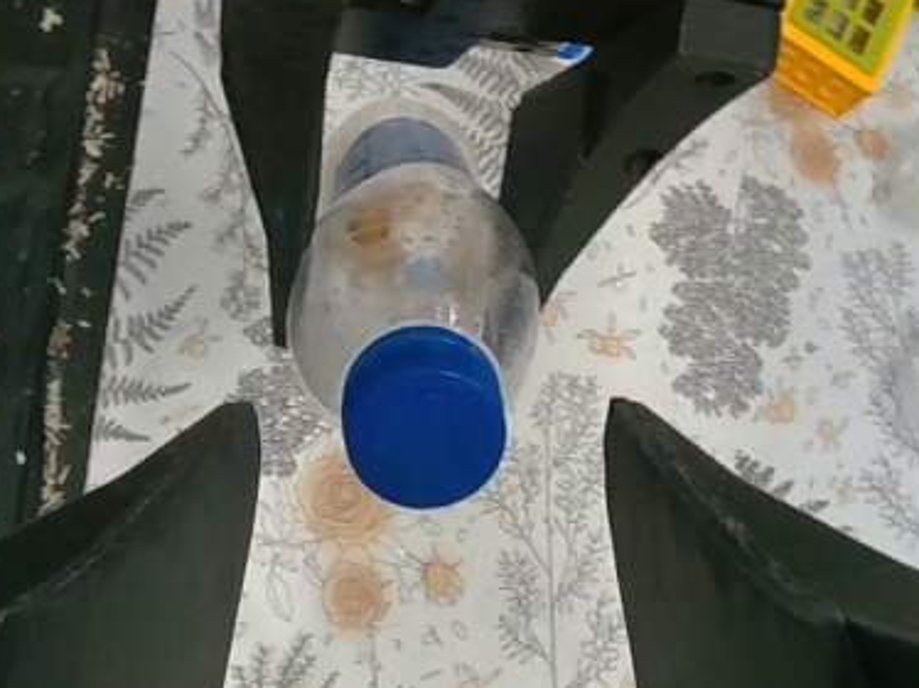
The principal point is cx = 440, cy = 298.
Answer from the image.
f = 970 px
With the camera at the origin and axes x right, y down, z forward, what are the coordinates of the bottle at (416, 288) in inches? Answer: (-0.2, -0.1, 7.9)
